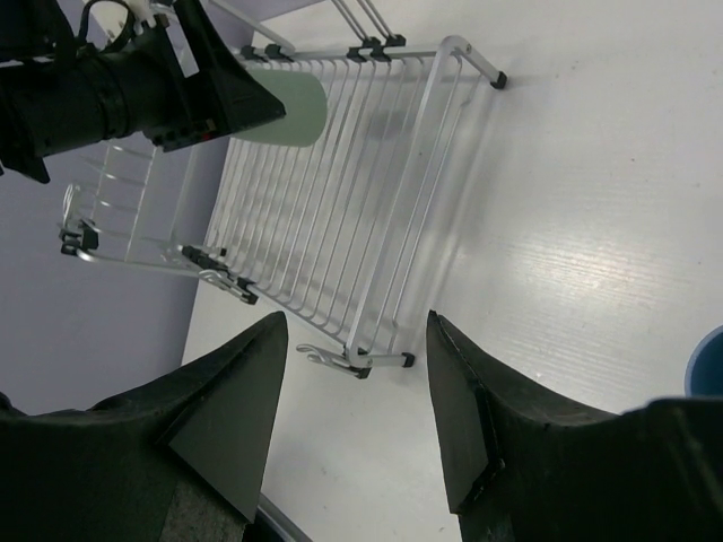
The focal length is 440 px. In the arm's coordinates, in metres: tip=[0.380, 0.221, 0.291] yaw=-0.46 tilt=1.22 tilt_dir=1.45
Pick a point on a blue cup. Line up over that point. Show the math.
Blue cup: at (704, 375)
Spot straight below the gripper: (598, 347)
Error right in the image ≈ 0.074 m
Error up in the image ≈ -0.019 m
Image right, in the arm's axes = (cos(yaw), sin(yaw)) = (cos(-0.46), sin(-0.46)) = (0.896, -0.444)
Image up, in the arm's axes = (-sin(yaw), cos(yaw)) = (0.444, 0.896)
Move = error right · image right + error up · image up = 0.074 · (0.896, -0.444) + (-0.019) · (0.444, 0.896) = (0.058, -0.050) m
New position = tip + move = (0.380, 0.221) + (0.058, -0.050) = (0.438, 0.171) m
Distance to move = √(0.058² + (-0.050)²) = 0.077 m
Lined up before moving (within 0.02 m)? 0.077 ≥ 0.02, so no
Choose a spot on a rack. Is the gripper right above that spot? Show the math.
Rack: at (328, 230)
Spot straight below the gripper: (598, 347)
Error right in the image ≈ -0.309 m
Error up in the image ≈ 0.155 m
Image right, in the arm's axes = (cos(yaw), sin(yaw)) = (cos(-0.46), sin(-0.46)) = (0.896, -0.444)
Image up, in the arm's axes = (-sin(yaw), cos(yaw)) = (0.444, 0.896)
Move = error right · image right + error up · image up = -0.309 · (0.896, -0.444) + 0.155 · (0.444, 0.896) = (-0.208, 0.276) m
New position = tip + move = (0.380, 0.221) + (-0.208, 0.276) = (0.172, 0.497) m
Distance to move = √((-0.208)² + 0.276²) = 0.346 m
Lined up (within 0.02 m)? 0.346 ≥ 0.02, so no
